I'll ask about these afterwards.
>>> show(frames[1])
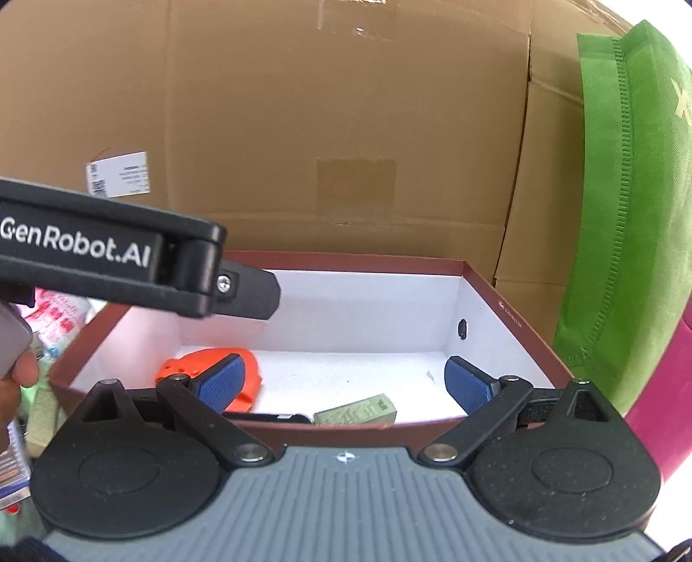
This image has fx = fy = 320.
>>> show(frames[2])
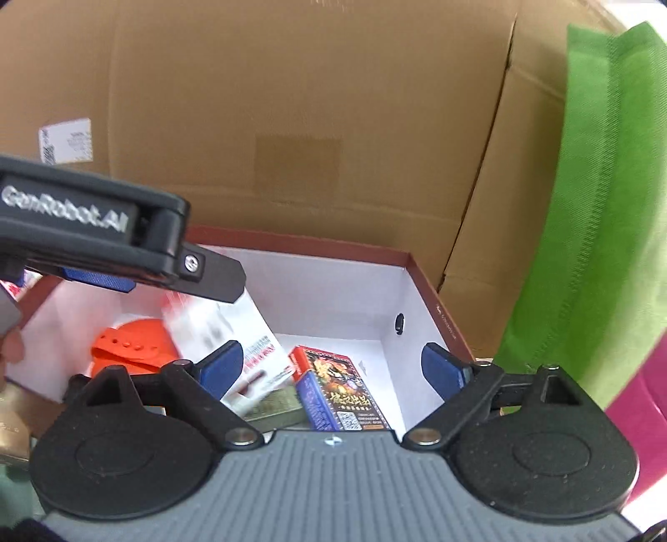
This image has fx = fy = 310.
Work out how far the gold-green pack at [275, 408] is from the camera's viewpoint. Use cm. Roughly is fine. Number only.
20
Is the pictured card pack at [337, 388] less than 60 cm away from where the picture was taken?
Yes
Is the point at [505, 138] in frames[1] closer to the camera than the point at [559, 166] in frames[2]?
No
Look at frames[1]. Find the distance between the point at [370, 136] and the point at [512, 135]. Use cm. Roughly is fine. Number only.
14
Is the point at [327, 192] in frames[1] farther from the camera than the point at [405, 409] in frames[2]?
Yes
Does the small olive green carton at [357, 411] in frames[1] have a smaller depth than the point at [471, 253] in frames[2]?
Yes
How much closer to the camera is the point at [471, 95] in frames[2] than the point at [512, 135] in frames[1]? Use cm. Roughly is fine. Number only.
5
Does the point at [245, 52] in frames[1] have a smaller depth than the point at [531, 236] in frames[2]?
Yes
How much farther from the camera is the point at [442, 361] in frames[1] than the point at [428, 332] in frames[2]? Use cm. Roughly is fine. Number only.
10
